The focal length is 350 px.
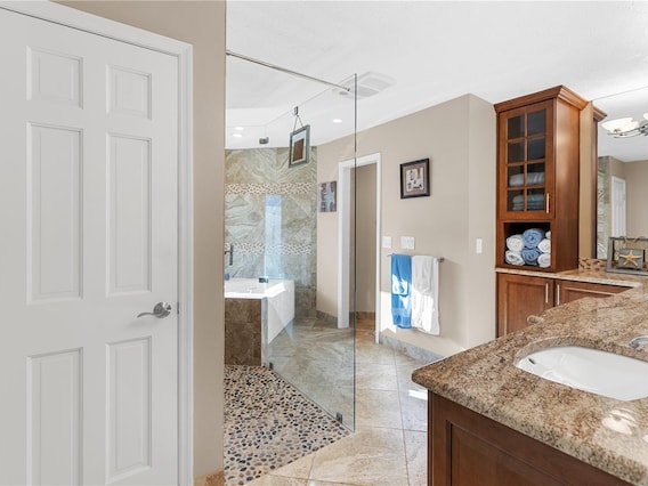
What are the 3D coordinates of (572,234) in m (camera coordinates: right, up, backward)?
(2.07, 0.07, -2.91)

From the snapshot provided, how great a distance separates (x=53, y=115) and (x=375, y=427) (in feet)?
7.37

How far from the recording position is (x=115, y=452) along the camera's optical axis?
1.42 meters

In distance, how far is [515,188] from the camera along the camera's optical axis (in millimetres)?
3024

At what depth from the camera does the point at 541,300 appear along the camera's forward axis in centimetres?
279

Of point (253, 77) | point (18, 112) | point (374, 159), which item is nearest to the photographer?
point (18, 112)

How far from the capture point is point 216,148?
1.62 meters

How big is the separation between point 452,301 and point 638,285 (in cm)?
120

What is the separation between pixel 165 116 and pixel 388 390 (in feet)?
7.62

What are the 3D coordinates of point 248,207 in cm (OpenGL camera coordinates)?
(-64, 30, -293)

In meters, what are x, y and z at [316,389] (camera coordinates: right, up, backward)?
(-0.05, -1.06, -2.52)

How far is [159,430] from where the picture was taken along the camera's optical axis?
1502 mm

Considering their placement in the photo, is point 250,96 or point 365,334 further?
point 365,334

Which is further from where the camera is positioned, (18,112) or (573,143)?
(573,143)

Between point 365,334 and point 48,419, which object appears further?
point 365,334

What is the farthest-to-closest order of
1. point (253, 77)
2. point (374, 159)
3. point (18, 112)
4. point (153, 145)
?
point (374, 159), point (253, 77), point (153, 145), point (18, 112)

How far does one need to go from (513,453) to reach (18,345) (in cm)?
157

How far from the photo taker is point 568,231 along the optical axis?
2.87 m

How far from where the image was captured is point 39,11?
1247 millimetres

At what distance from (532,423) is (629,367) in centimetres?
62

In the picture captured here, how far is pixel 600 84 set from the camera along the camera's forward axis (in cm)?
261

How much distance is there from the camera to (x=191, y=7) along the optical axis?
1.55m

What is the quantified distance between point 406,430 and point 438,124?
2424mm
